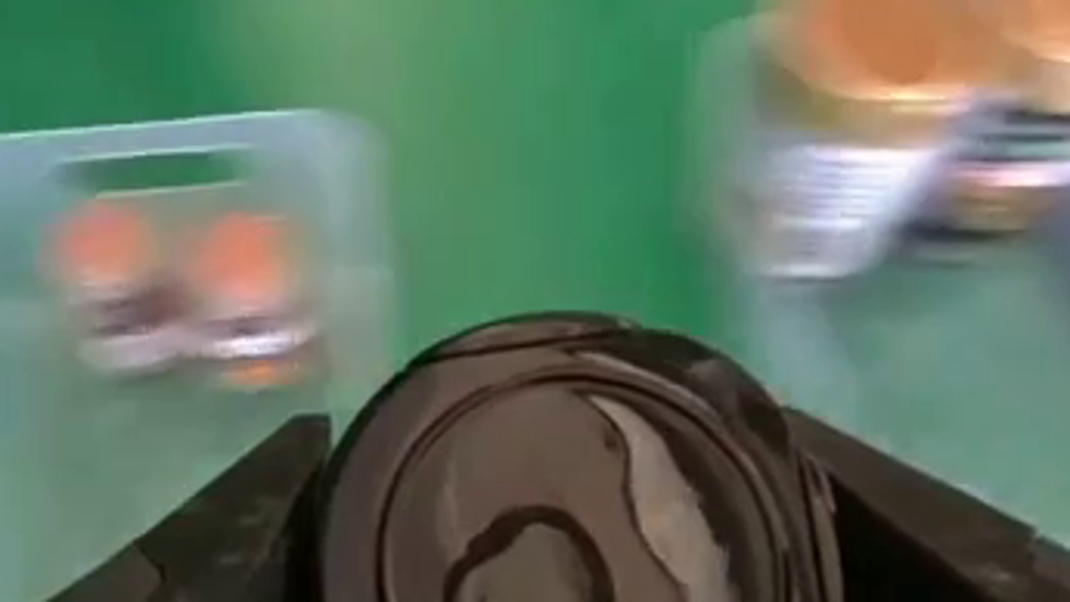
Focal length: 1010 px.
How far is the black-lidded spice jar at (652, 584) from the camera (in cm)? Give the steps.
Actual span: about 4.2 cm
Edge pixels: (321, 584), (842, 584)
Span in the image = 842 - 321 = 521 px
Depth = focal length * actual span / span in the image = 1010 * 4.2 / 521 = 8.1 cm
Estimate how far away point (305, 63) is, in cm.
44.6
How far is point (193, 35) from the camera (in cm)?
45.4
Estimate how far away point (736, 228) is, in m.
0.363
